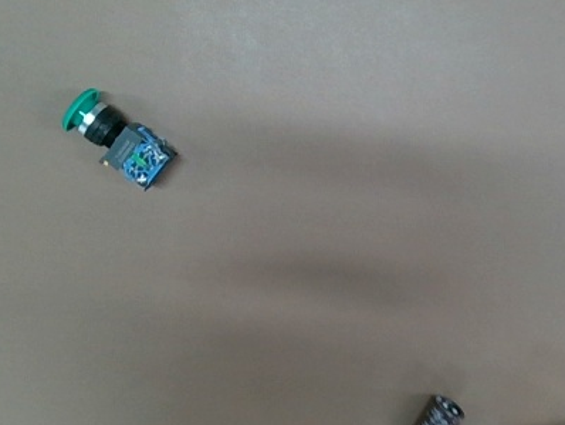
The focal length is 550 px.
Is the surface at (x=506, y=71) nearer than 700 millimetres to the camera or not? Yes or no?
Yes.
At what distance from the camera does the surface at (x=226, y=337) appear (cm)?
48.1
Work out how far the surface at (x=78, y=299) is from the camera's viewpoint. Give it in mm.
485
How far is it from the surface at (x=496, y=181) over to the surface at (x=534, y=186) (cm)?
3.2
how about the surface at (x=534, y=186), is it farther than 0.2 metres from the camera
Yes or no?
Yes.
